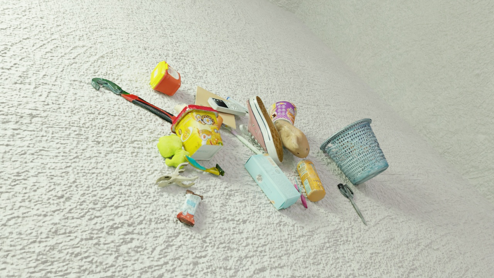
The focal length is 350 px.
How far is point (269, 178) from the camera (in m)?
1.010
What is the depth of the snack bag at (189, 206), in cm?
80.2
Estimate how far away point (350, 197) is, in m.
1.235
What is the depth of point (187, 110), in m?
1.038
